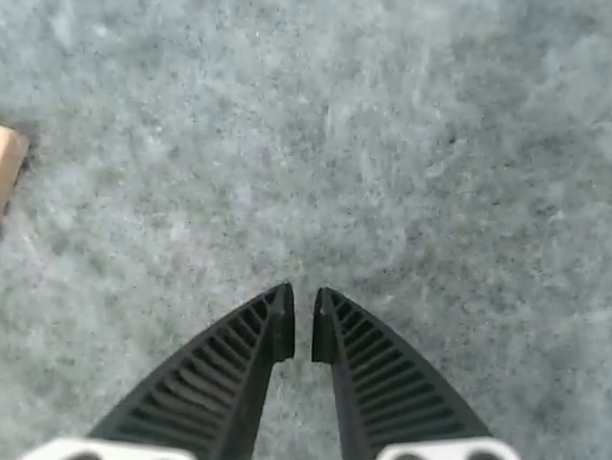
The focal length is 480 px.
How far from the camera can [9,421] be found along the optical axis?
142 mm

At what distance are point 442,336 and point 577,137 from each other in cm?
7.2

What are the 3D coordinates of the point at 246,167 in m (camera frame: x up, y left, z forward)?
(0.019, 0.018, 0.146)

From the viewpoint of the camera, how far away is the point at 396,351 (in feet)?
0.336

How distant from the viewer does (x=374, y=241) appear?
141mm

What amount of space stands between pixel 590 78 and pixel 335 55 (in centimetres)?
7.8

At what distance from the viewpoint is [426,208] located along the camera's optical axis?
0.463ft

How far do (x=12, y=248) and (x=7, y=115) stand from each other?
4.1 cm

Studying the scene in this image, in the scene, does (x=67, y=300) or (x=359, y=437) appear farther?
(x=67, y=300)

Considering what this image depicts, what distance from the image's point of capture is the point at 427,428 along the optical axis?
0.082 meters

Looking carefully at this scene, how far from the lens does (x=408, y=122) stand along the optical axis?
14.4 centimetres

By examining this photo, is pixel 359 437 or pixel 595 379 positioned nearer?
pixel 359 437

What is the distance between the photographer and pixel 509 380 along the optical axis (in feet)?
0.441

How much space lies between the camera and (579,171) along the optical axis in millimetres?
140

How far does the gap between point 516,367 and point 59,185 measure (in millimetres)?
145

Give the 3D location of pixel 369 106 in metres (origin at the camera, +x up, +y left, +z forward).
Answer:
(0.038, -0.020, 0.146)

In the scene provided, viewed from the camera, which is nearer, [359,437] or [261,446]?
[359,437]

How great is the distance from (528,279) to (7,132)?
0.157 m

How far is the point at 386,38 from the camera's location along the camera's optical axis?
148mm

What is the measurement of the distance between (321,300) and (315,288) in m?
0.017

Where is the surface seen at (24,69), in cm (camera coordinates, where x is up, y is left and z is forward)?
(5.0, 8.8, 15.4)
